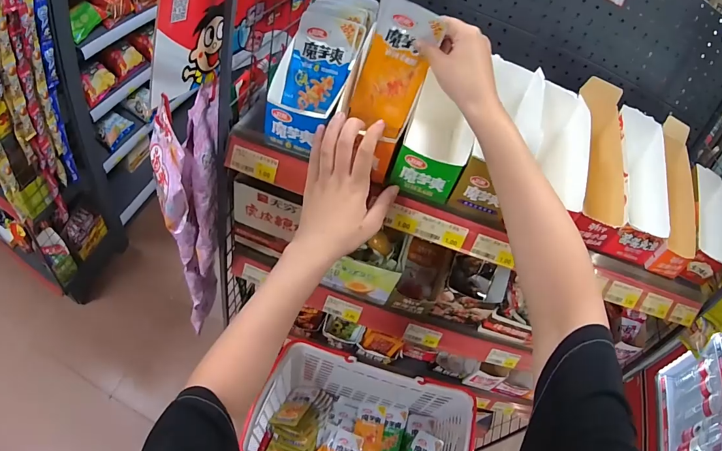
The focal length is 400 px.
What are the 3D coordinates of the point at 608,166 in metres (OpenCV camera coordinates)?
(0.360, -0.072, 0.499)

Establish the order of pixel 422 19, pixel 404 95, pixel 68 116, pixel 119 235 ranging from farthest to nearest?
pixel 119 235 → pixel 68 116 → pixel 404 95 → pixel 422 19

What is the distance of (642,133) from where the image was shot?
53.5cm

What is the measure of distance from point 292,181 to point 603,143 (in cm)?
44.6

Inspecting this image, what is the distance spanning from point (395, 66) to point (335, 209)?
0.585ft

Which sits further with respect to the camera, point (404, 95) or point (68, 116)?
point (68, 116)

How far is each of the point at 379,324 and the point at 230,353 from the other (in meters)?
0.45

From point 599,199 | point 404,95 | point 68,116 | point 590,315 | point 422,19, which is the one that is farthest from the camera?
point 68,116

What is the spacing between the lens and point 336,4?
0.43 metres

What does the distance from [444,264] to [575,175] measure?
287mm

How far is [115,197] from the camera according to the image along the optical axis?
4.762 feet

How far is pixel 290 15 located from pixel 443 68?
27.7cm

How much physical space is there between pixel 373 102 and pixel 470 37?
15.0 centimetres

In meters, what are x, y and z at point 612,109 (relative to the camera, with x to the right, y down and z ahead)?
(0.378, -0.156, 0.495)

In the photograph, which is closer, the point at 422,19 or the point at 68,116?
the point at 422,19

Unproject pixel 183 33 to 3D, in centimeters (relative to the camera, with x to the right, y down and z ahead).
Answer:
(-17.0, -18.0, 32.4)

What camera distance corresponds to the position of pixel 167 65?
1.077ft

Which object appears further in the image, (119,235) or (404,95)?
(119,235)

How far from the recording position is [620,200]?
1.546ft

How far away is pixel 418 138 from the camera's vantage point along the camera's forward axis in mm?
519

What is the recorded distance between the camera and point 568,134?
477 mm

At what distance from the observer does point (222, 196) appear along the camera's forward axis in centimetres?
56.1

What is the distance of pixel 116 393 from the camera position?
1214 millimetres
